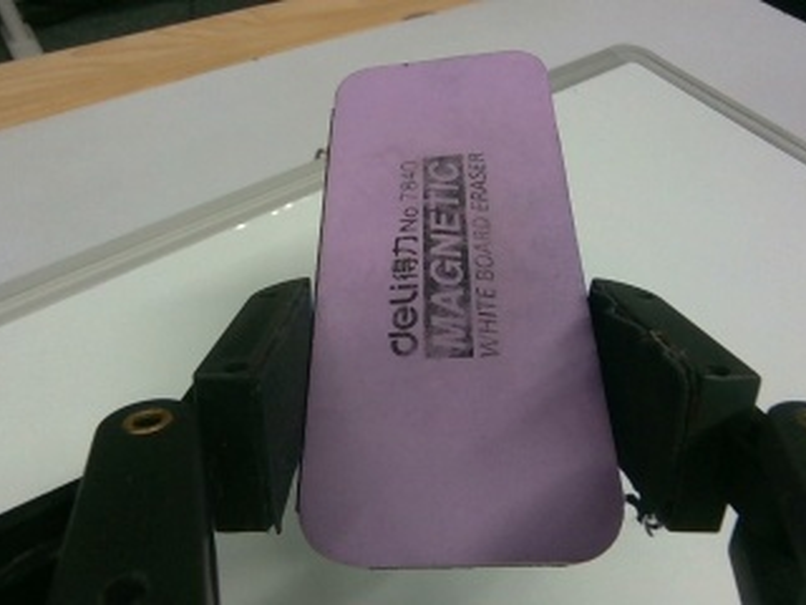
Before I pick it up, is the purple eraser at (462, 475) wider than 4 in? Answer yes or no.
No

